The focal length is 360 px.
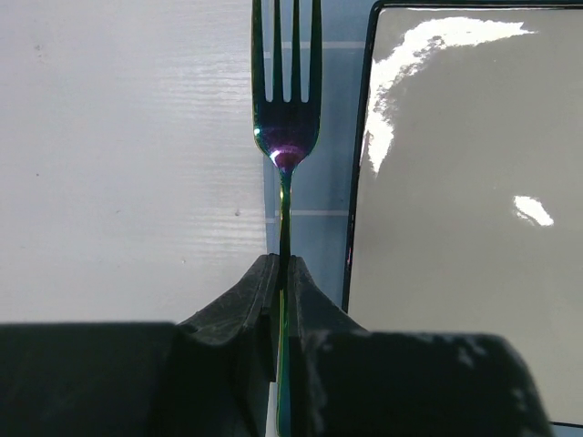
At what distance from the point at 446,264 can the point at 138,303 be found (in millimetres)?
184

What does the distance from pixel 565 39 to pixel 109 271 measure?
26.0 centimetres

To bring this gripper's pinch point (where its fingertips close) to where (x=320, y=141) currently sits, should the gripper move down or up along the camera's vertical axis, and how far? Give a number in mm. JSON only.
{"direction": "up", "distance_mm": 57}

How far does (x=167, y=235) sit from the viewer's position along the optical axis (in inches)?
8.09

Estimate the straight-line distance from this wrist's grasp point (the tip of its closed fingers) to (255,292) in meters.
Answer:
0.051

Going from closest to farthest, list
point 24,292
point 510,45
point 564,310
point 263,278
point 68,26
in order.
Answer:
point 263,278 → point 510,45 → point 68,26 → point 564,310 → point 24,292

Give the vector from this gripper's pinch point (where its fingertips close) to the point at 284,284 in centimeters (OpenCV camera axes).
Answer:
(0.1, 0.7, -1.7)

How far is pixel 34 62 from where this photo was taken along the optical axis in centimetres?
17.9

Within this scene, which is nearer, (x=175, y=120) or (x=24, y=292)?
(x=175, y=120)

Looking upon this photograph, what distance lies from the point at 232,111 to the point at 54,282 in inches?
6.27

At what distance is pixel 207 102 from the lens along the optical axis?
179 mm

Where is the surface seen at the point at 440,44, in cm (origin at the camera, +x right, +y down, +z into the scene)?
(6.4, -7.8, 15.5)

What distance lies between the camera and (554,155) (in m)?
0.166

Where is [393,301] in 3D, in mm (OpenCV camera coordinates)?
(55, 45, 200)

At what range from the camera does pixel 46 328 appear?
0.035m

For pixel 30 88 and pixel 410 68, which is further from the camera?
pixel 30 88

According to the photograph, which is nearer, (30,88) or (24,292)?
(30,88)

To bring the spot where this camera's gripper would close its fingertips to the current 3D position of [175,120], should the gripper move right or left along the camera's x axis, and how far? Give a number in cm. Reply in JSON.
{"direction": "left", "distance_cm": 5.7}

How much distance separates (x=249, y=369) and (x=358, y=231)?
0.141 m

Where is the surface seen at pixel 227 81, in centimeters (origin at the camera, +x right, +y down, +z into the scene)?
(-3.3, -6.9, 17.5)

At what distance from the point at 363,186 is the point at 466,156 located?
5.1 centimetres

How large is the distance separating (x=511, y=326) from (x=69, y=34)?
278mm

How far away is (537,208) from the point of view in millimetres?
175

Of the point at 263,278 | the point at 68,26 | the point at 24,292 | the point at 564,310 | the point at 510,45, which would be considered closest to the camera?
the point at 263,278

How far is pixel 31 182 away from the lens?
201 millimetres

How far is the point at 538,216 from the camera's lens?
17.7 cm

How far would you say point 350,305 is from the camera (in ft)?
0.667
